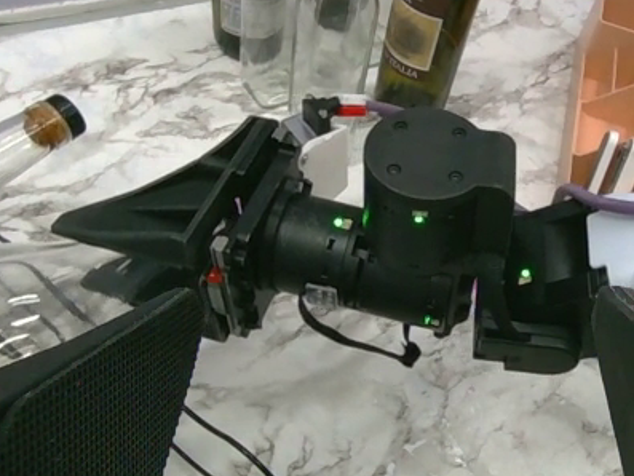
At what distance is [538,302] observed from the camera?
33.1cm

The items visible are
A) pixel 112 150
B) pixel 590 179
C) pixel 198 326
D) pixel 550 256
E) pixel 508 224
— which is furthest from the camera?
pixel 112 150

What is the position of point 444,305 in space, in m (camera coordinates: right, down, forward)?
(0.067, 0.035, 0.355)

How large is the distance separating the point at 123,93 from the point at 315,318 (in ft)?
1.032

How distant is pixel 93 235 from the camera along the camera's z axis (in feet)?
1.219

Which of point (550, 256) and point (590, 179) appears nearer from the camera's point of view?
point (550, 256)

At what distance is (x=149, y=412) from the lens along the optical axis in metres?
0.128

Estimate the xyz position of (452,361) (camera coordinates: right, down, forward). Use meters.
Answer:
(0.111, 0.101, 0.557)

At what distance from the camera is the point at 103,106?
2.225 ft

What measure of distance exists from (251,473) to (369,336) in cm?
13.8

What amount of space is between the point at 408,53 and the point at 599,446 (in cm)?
37.3

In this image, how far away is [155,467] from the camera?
0.132 m

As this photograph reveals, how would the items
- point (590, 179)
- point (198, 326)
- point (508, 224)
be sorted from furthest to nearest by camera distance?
point (590, 179)
point (508, 224)
point (198, 326)

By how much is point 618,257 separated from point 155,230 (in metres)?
0.232

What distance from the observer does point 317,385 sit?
53.8 cm

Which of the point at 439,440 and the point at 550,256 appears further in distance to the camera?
the point at 439,440

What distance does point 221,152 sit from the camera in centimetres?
39.4

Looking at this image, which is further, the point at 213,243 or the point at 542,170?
the point at 542,170

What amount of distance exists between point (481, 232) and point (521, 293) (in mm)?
47

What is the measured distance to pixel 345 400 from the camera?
1.749ft

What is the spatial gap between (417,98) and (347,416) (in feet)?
1.009

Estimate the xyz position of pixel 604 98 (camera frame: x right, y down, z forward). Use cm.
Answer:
(29.7, -14.5, 67.6)

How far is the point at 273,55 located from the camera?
0.671 metres
